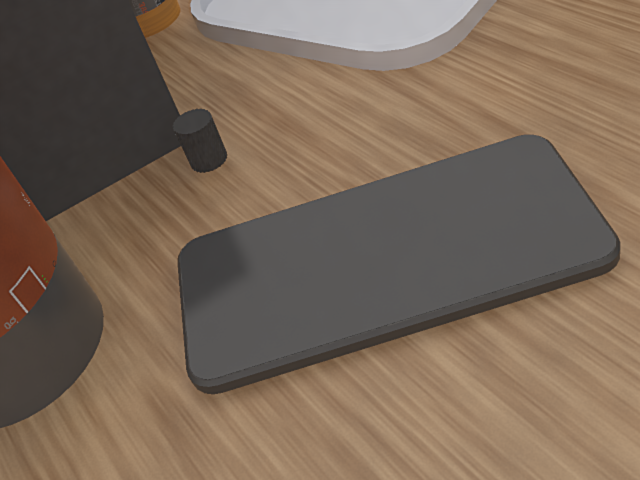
Depth to the phone at (387, 261), please. (in mm) Answer: 282
what's the real distance the phone at (387, 261) to the cap at (200, 140)
(in mm) Answer: 116
Estimate how far point (571, 223) lies from point (261, 41) in the physical scene. (in mm) Answer: 218
Estimate depth: point (261, 41). (in mm) Answer: 420
Quick one: the cap at (200, 140) or point (435, 287), which is farther out from the camera? Answer: cap at (200, 140)
Is the gap between the camera and point (376, 197) smaller than 200 millimeters? (Y/N) Answer: N
